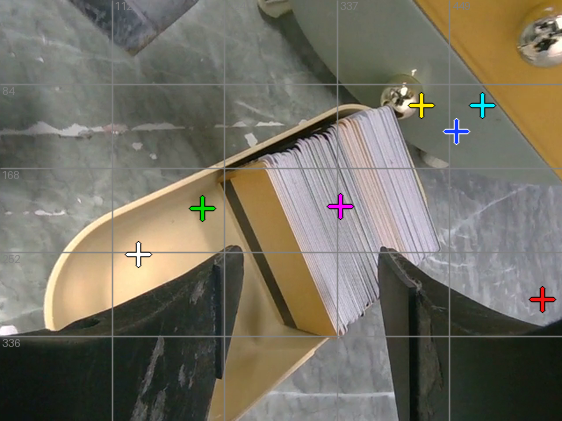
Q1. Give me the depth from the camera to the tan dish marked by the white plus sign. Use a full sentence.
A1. The depth of the tan dish marked by the white plus sign is 18.9 centimeters.

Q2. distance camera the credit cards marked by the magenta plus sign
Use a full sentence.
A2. From the viewpoint of this photo, the credit cards marked by the magenta plus sign is 17.5 centimeters away.

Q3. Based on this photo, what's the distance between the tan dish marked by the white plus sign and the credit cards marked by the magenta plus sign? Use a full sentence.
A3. The segment joining the tan dish marked by the white plus sign and the credit cards marked by the magenta plus sign has a length of 9.8 centimeters.

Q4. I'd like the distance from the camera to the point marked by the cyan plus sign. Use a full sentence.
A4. The depth of the point marked by the cyan plus sign is 18.3 centimeters.

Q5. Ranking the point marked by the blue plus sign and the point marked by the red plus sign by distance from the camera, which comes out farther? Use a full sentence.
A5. Measured from the camera, the farther of the point marked by the blue plus sign and the point marked by the red plus sign is the point marked by the red plus sign.

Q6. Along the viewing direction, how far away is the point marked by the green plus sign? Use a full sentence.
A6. The camera is separated from the point marked by the green plus sign by 20.3 centimeters.

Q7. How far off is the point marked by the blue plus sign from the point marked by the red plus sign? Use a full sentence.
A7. The distance of the point marked by the red plus sign from the point marked by the blue plus sign is about 24.7 centimeters.

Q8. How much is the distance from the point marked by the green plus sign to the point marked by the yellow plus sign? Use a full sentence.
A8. In the real scene, the point marked by the green plus sign and the point marked by the yellow plus sign are separated by 13.2 centimeters, point to point.

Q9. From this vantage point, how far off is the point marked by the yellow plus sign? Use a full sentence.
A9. The distance between the lens and the point marked by the yellow plus sign is 20.7 centimeters.

